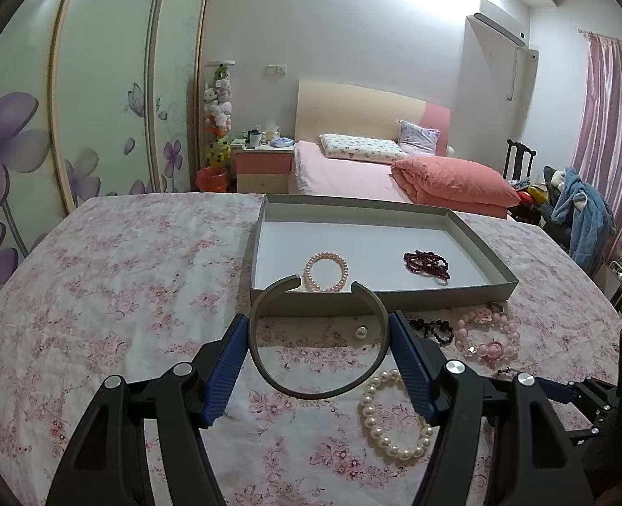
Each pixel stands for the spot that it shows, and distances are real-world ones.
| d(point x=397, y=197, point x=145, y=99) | 1.56 m. |
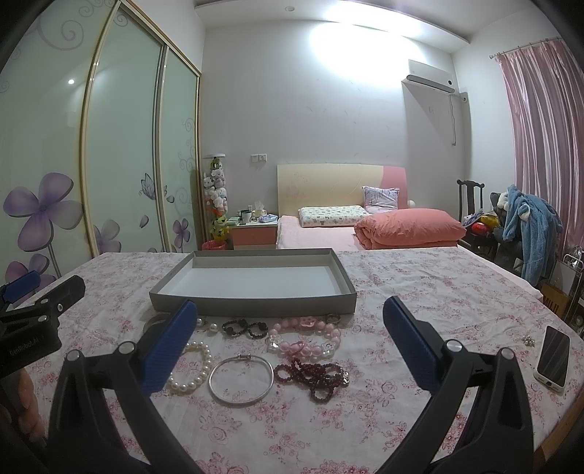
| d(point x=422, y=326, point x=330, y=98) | 2.65 m. |
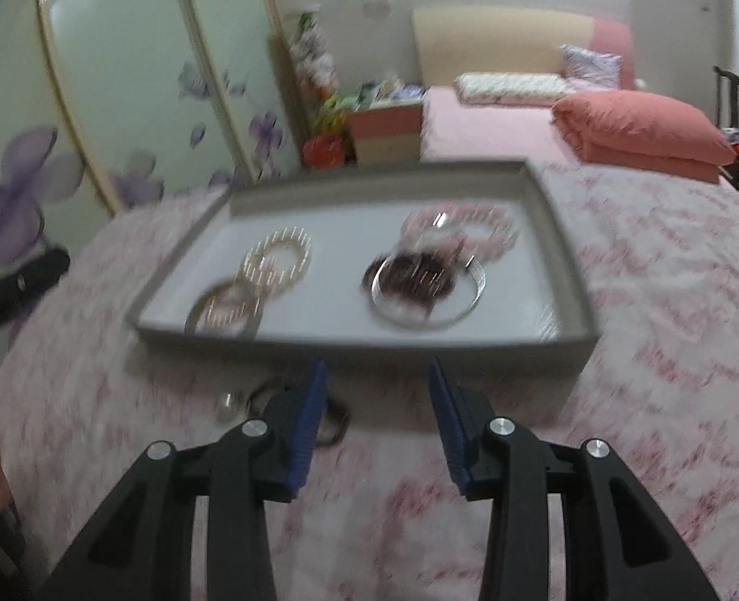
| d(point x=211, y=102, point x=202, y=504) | 1.65 m. |
